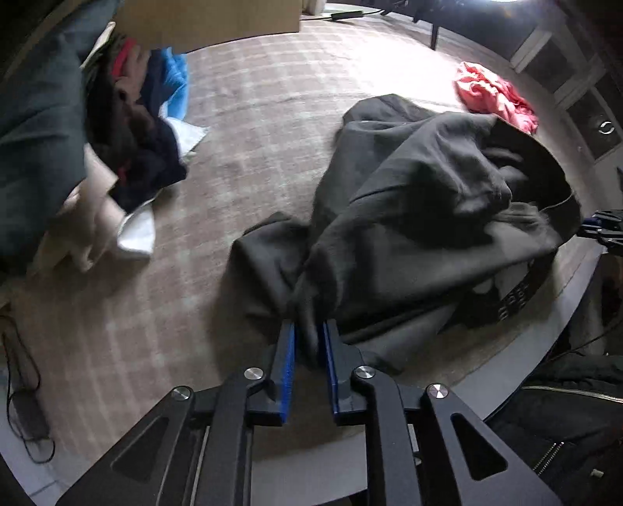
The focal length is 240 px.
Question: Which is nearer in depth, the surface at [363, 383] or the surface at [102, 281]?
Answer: surface at [363, 383]

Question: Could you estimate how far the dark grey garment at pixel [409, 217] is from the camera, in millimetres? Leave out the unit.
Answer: 125

